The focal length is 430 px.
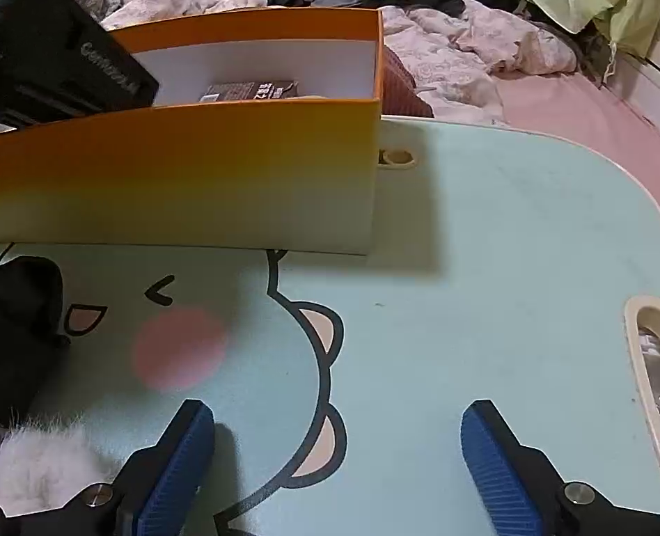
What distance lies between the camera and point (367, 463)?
0.110 m

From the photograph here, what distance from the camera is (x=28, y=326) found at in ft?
0.369

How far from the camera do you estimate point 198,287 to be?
6.19 inches

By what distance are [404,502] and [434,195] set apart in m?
0.137

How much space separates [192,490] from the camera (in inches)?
3.64

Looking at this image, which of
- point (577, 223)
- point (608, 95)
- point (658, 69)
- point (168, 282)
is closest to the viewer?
point (168, 282)

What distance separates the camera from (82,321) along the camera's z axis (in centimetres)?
14.7

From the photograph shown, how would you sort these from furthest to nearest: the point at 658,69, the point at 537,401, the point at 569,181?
the point at 658,69
the point at 569,181
the point at 537,401

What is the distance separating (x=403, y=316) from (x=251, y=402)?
0.059m

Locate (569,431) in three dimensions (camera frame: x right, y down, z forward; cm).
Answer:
(7.5, 5.0, 11.2)

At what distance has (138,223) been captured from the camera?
6.47 inches

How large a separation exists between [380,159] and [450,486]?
16.3 cm

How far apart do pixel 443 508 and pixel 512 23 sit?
0.876m

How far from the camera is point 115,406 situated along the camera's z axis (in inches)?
4.82

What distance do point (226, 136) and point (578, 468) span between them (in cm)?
15.1

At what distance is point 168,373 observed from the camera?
0.131 m

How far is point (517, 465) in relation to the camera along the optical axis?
80mm

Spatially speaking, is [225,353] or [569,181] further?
[569,181]

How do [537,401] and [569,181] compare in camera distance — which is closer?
[537,401]

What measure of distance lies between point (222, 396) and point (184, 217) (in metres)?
0.072

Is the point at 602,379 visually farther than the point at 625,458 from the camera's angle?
Yes

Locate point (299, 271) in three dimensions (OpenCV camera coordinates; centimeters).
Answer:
(-1.1, 0.1, 16.2)

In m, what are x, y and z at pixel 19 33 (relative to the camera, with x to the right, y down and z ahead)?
(-0.082, -0.064, 0.079)
